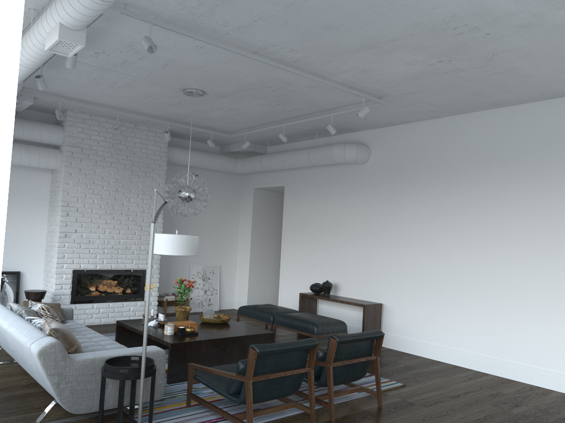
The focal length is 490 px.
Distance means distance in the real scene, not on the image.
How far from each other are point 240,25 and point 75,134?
4288 mm

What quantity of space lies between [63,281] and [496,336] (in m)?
5.94

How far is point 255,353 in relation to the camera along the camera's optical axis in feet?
11.6

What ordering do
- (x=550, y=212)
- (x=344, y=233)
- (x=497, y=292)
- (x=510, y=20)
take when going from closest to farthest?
(x=510, y=20), (x=550, y=212), (x=497, y=292), (x=344, y=233)

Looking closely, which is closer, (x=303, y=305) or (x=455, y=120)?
(x=455, y=120)

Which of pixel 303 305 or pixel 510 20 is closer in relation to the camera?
pixel 510 20

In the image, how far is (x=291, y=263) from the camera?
869 cm

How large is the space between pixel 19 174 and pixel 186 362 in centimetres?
442

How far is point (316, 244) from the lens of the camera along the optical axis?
824 centimetres

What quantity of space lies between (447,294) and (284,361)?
331 centimetres

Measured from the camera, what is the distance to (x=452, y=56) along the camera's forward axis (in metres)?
4.46

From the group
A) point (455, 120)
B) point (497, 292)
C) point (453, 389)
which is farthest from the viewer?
point (455, 120)

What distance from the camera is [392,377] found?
215 inches

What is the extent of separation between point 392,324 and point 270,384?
11.9 feet

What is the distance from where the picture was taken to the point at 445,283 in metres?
6.37

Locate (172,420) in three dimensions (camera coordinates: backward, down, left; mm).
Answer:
(-3837, 1642, 863)

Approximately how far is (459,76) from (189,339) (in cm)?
383

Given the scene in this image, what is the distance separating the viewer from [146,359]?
12.1ft

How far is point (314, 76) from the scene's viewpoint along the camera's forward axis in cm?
506

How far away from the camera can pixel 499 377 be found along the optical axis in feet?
18.8

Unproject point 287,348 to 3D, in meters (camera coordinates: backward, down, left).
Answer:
(-3.69, 1.04, -0.04)

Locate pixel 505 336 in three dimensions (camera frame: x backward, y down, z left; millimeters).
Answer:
(-5737, 1472, -2611)

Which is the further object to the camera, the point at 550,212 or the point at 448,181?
the point at 448,181
